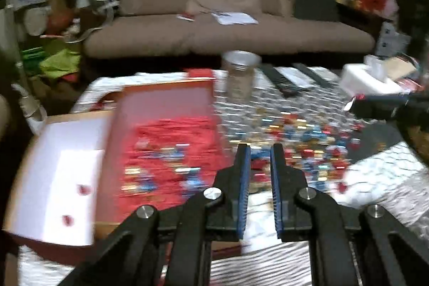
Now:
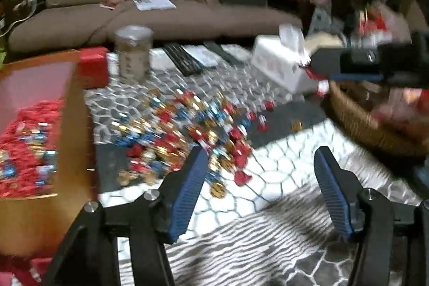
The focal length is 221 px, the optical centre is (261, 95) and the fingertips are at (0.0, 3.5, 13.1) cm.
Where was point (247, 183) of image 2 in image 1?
[345, 191]
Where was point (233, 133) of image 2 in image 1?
[335, 151]
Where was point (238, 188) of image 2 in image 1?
[339, 195]
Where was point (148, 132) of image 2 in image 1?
[266, 149]
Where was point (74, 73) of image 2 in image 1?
[209, 98]
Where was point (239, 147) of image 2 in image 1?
[341, 163]
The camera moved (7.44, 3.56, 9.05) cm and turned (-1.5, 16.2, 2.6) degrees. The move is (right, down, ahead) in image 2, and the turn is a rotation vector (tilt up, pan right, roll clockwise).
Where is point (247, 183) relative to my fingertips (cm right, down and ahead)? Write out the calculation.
Same point in image 1: (345, 191)
Lens distortion: too large to triangulate
Depth ≈ 29.1 cm
Right of the camera ≈ -2.0 cm
Down from the camera ≈ 12.2 cm
Offset = (right, down, depth) - fingertips = (-2.0, 12.2, 29.1) - (0.0, 3.5, 13.1) = (-2.0, 8.7, 16.0) cm
Between the fingers? no
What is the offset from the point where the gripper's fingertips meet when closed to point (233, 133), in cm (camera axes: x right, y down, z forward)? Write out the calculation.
Same point in image 1: (335, 151)
Lens distortion: too large to triangulate
Depth ≈ 34.7 cm
Right of the camera ≈ -4.5 cm
Down from the camera ≈ 6.1 cm
Offset = (right, down, depth) - fingertips = (-4.5, 6.1, 34.7) - (0.0, 3.5, 13.1) = (-4.5, 2.6, 21.6) cm
Between the fingers? no
